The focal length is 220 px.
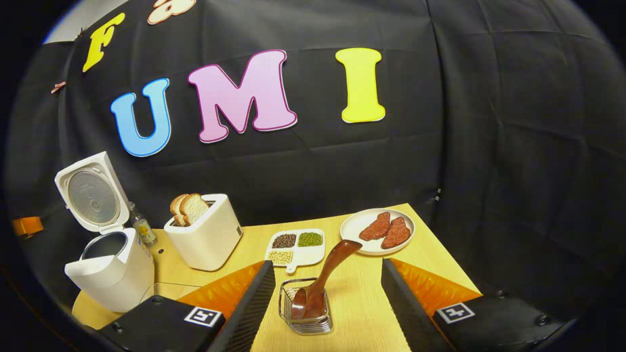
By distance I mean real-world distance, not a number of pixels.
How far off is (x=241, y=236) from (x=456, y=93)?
100.8 cm

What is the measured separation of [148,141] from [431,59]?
1201mm

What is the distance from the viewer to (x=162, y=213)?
2.456ft

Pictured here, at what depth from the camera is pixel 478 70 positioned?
537mm

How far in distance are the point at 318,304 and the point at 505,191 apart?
2.417 feet

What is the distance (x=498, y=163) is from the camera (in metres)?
0.56

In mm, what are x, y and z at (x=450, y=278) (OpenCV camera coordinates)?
(276, 245, 333)

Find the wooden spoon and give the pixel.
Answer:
[325, 280]

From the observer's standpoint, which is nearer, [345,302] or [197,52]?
[345,302]

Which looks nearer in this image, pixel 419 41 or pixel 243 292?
pixel 243 292

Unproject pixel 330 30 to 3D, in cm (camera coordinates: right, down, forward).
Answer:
(5.5, -58.9, 61.1)

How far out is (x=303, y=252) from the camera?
0.52 m

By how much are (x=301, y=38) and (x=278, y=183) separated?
593 mm

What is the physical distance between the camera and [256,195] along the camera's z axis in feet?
2.56

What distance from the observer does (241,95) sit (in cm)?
65.3

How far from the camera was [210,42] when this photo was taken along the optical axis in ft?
1.84

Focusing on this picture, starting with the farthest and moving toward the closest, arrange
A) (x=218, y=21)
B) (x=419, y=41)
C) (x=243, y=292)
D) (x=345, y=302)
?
(x=419, y=41)
(x=218, y=21)
(x=345, y=302)
(x=243, y=292)

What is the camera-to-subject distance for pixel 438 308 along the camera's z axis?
72 mm
